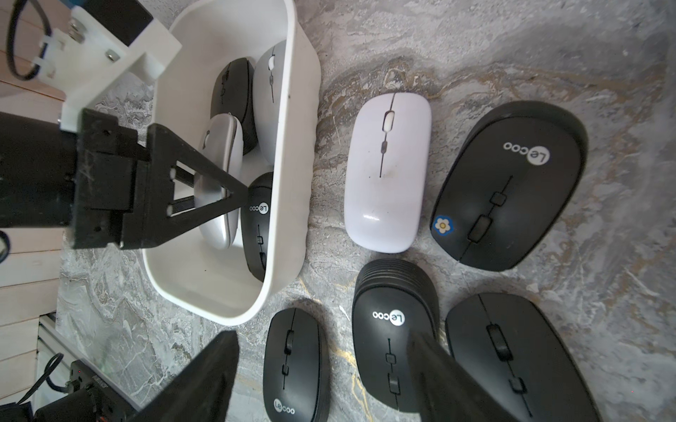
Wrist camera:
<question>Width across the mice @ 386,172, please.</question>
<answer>5.6cm</answer>
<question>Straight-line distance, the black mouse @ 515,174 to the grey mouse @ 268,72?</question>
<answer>20.6cm</answer>
